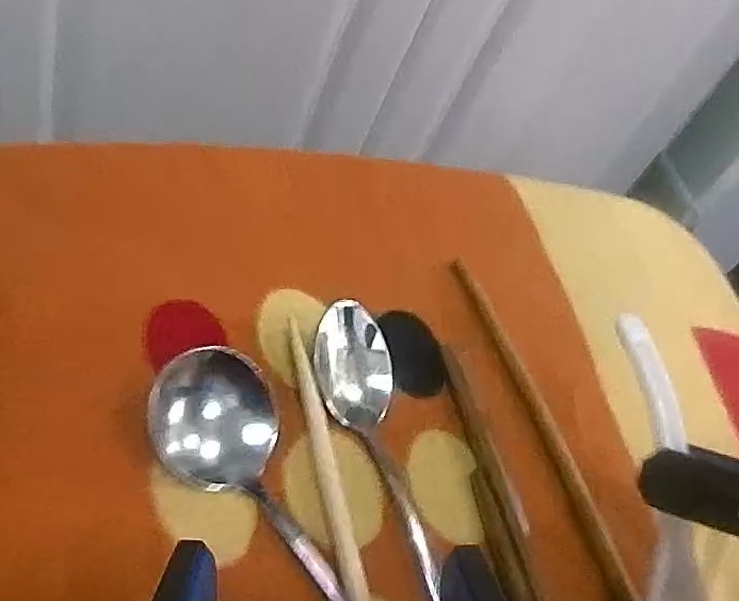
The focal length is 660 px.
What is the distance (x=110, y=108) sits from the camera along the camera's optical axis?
669 mm

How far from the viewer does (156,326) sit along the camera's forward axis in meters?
0.213

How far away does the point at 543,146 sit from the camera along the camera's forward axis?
87.2 cm

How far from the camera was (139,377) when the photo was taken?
0.199 meters

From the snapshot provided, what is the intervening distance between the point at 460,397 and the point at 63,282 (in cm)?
14.7

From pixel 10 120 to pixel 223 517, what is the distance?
0.637 m

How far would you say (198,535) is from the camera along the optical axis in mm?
175

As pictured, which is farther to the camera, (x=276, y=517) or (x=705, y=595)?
(x=705, y=595)

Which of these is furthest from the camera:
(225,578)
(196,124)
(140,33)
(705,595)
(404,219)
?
(196,124)

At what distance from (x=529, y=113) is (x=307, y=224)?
63.5 centimetres

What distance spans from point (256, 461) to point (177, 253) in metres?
0.090

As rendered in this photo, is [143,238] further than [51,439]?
Yes

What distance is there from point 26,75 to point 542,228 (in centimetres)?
56.1

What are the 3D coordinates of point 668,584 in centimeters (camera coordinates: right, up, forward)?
(11.7, -10.3, 21.6)

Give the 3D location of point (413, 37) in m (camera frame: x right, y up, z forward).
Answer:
(0.051, 0.292, 0.686)

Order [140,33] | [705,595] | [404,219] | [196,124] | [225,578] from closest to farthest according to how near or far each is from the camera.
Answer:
[225,578], [705,595], [404,219], [140,33], [196,124]

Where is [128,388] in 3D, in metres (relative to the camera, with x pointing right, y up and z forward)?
(-0.076, -0.026, 0.196)

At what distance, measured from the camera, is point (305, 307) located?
0.785ft

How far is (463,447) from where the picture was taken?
0.740ft

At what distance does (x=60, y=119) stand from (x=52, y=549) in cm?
62.6

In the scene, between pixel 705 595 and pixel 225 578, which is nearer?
pixel 225 578

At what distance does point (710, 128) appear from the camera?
88.4cm

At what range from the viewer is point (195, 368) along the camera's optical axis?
18.6 cm
